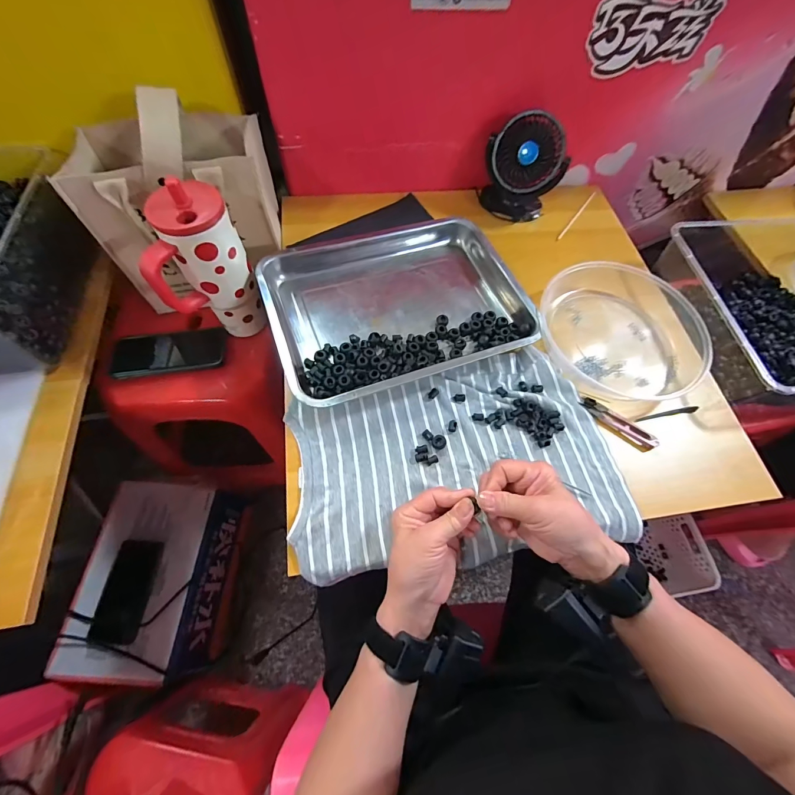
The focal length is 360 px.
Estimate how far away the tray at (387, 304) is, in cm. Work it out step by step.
Endpoints: (275, 344), (512, 273)
True span: about 34.9 cm
Apparent span = sqrt((512 - 275)^2 + (344 - 273)^2) = 247 px
Depth = focal length * true span / apparent span = 360 * 34.9 / 247 = 50.9 cm
